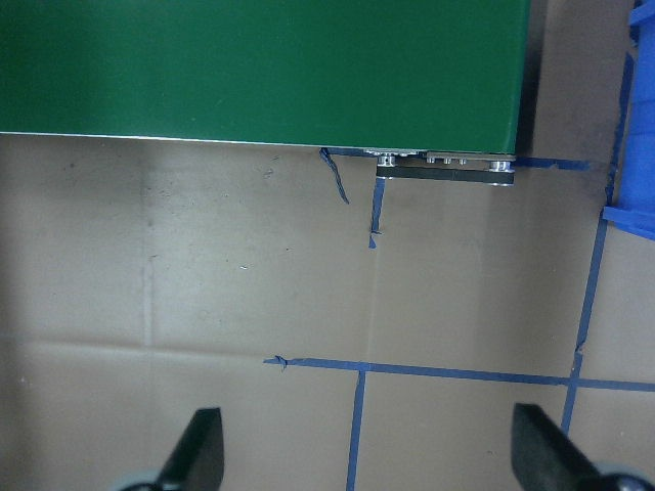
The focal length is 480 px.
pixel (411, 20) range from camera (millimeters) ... 404
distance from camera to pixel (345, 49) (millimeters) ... 410
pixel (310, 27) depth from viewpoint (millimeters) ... 408
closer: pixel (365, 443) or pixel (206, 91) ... pixel (206, 91)
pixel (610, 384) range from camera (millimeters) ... 532
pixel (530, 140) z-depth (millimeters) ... 484
